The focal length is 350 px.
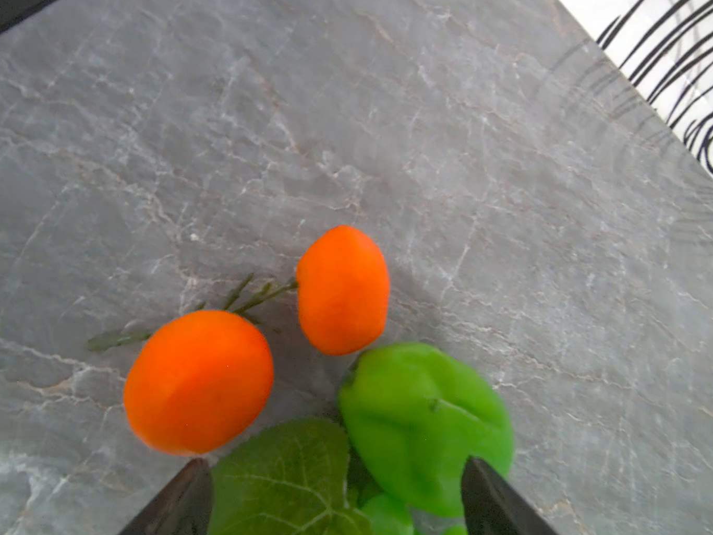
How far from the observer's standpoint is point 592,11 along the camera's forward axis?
0.988 ft

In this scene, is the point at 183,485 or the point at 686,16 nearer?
the point at 183,485

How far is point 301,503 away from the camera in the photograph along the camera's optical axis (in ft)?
0.348

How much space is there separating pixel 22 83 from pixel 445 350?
0.200 m

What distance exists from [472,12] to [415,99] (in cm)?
8.5

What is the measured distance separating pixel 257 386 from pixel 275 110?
0.117 meters

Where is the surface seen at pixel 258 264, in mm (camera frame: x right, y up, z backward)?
(-41, 1, -144)

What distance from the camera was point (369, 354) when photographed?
12.7cm

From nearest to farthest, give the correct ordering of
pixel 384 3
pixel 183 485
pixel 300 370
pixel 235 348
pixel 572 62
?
pixel 183 485 < pixel 235 348 < pixel 300 370 < pixel 384 3 < pixel 572 62

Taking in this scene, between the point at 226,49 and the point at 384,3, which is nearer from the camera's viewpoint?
the point at 226,49

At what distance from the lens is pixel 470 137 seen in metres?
0.207

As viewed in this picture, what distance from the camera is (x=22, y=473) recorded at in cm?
10.2

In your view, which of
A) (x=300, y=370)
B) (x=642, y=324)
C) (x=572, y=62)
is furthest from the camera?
(x=572, y=62)

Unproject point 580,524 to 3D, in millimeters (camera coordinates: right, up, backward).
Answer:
(112, -121, -179)

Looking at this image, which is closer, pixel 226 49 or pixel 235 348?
pixel 235 348

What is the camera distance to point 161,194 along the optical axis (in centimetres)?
13.5

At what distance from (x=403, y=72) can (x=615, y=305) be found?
7.22 inches

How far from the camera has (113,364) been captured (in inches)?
4.63

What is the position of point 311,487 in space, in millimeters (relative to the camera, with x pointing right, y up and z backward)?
(-15, -65, -109)

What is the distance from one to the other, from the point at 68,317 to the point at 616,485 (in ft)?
0.881

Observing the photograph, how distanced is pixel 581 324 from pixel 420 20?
19.1 cm

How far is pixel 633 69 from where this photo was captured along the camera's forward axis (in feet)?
1.031

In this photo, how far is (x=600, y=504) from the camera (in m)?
0.186
